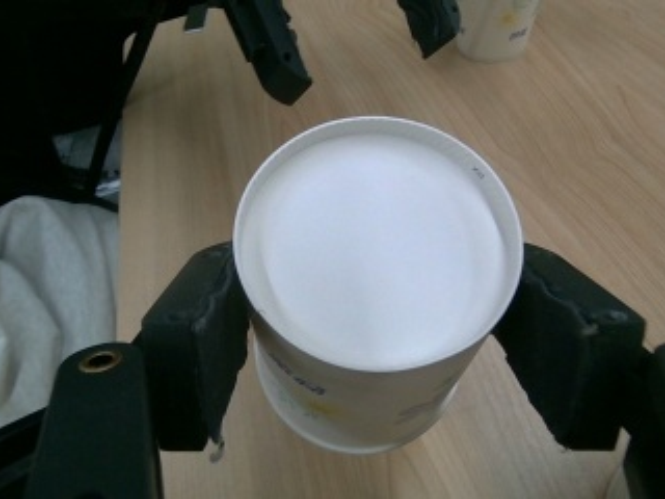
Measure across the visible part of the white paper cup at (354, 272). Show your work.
Physical size ≈ 5.2 cm
Opposite edges: (241, 203), (477, 348)
Size in pixels = √((477 − 241)² + (348 − 203)²) = 277 px
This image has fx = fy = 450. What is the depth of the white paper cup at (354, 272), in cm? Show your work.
Distance from the camera = focal length × physical size ÷ size in pixels = 450 × 5.2 ÷ 277 = 8.4 cm
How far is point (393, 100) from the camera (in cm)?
33.2
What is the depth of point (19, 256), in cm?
30.3
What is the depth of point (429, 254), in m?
0.087
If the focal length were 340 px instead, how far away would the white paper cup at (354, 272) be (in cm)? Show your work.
Distance from the camera = focal length × physical size ÷ size in pixels = 340 × 5.2 ÷ 277 = 6.4 cm
